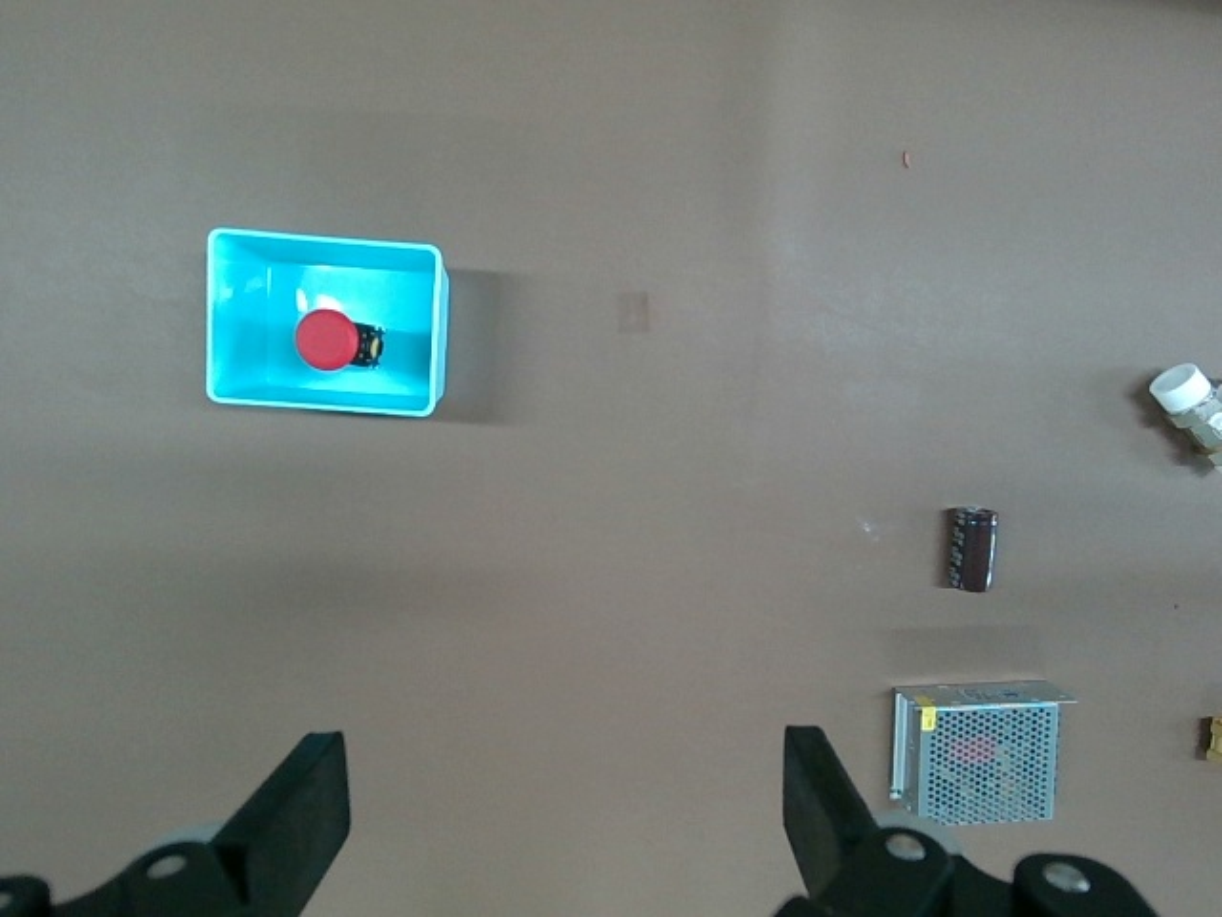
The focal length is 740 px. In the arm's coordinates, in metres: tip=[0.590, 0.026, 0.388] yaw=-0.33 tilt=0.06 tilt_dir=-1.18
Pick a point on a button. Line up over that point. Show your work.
Button: pixel (323, 339)
Where the gripper would land: (582, 479)
Offset right in the picture ≈ -0.158 m
Offset up in the picture ≈ 0.103 m
Picture right, in the arm's axes = (cos(yaw), sin(yaw)) = (cos(-0.33), sin(-0.33)) = (0.946, -0.324)
Picture up, in the arm's axes = (-sin(yaw), cos(yaw)) = (0.324, 0.946)
Move = offset right · picture right + offset up · picture up = -0.158 · (0.946, -0.324) + 0.103 · (0.324, 0.946) = (-0.116, 0.149) m
New position = tip + move = (0.590, 0.026) + (-0.116, 0.149) = (0.474, 0.175) m
Length of the move = √((-0.116)² + 0.149²) = 0.189 m
Lined up to begin with (within 0.02 m)? 0.189 ≥ 0.02, so no
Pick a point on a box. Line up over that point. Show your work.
Box: pixel (233, 316)
Where the gripper would land: (582, 479)
Offset right in the picture ≈ -0.228 m
Offset up in the picture ≈ 0.121 m
Picture right, in the arm's axes = (cos(yaw), sin(yaw)) = (cos(-0.33), sin(-0.33)) = (0.946, -0.324)
Picture up, in the arm's axes = (-sin(yaw), cos(yaw)) = (0.324, 0.946)
Move = offset right · picture right + offset up · picture up = -0.228 · (0.946, -0.324) + 0.121 · (0.324, 0.946) = (-0.176, 0.188) m
New position = tip + move = (0.590, 0.026) + (-0.176, 0.188) = (0.414, 0.214) m
Length of the move = √((-0.176)² + 0.188²) = 0.258 m
Lined up to begin with (within 0.02 m)? 0.258 ≥ 0.02, so no
